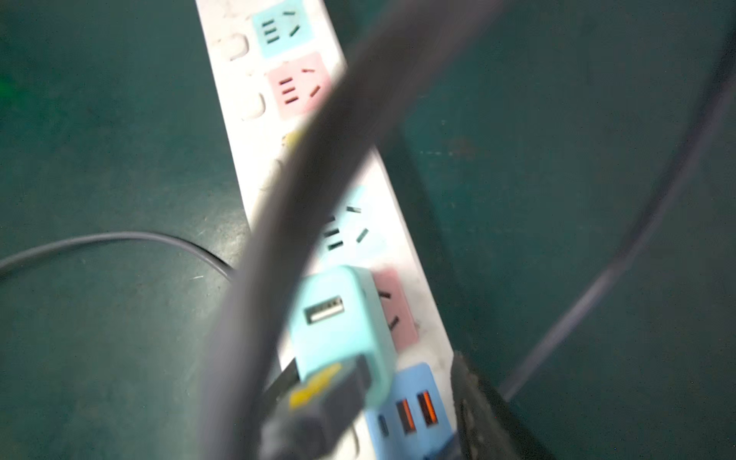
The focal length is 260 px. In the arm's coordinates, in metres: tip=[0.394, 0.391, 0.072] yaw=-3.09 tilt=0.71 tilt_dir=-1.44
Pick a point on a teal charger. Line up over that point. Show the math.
Teal charger: at (338, 328)
Spot straight below the gripper: (379, 371)
Error right in the picture ≈ -0.012 m
Error up in the picture ≈ 0.016 m
Picture right, in the arm's axes = (cos(yaw), sin(yaw)) = (cos(-3.09), sin(-3.09)) = (-0.999, -0.052)
Picture up, in the arm's axes = (-sin(yaw), cos(yaw)) = (0.052, -0.999)
Move = error right · picture right + error up · picture up = -0.012 · (-0.999, -0.052) + 0.016 · (0.052, -0.999) = (0.013, -0.015) m
New position = tip + move = (0.394, 0.391) + (0.013, -0.015) = (0.407, 0.376) m
Distance to move = √(0.013² + (-0.015)²) = 0.01985 m
Lined up before moving (within 0.02 m)? 0.01985 < 0.02, so yes
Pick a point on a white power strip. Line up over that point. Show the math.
White power strip: at (254, 106)
Spot straight below the gripper: (379, 371)
Error right in the picture ≈ -0.075 m
Error up in the picture ≈ 0.122 m
Picture right, in the arm's axes = (cos(yaw), sin(yaw)) = (cos(-3.09), sin(-3.09)) = (-0.999, -0.052)
Picture up, in the arm's axes = (-sin(yaw), cos(yaw)) = (0.052, -0.999)
Move = error right · picture right + error up · picture up = -0.075 · (-0.999, -0.052) + 0.122 · (0.052, -0.999) = (0.081, -0.118) m
New position = tip + move = (0.394, 0.391) + (0.081, -0.118) = (0.475, 0.273) m
Distance to move = √(0.081² + (-0.118)²) = 0.143 m
Lined up before moving (within 0.02 m)? 0.143 ≥ 0.02, so no
